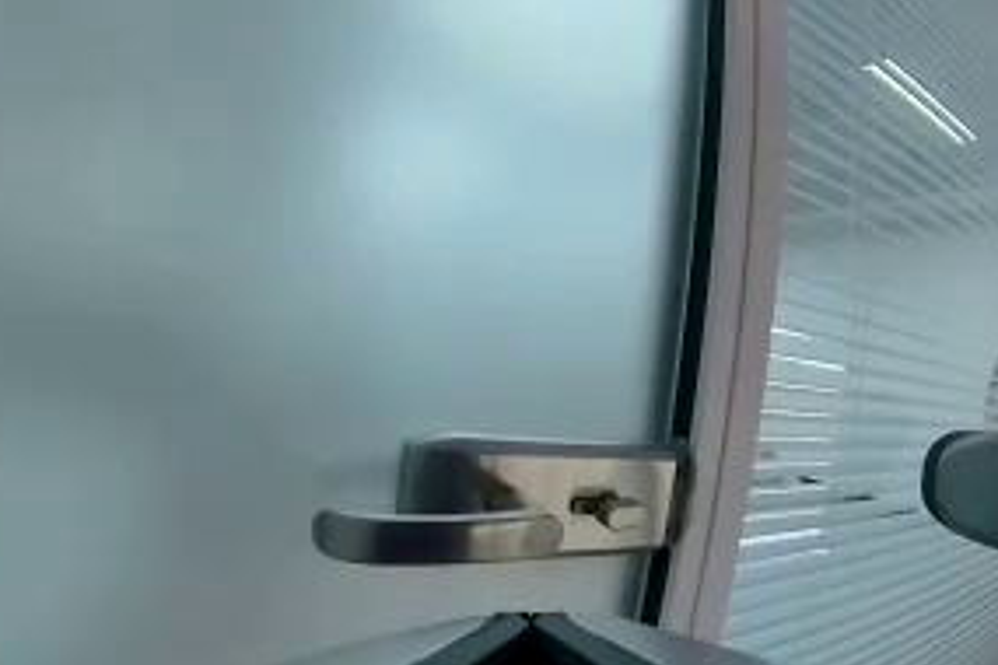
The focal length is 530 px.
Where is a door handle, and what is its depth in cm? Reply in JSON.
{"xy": [481, 502], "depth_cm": 28.2}
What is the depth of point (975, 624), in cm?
64.5
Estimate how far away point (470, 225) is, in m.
0.289
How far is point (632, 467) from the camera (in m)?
0.316
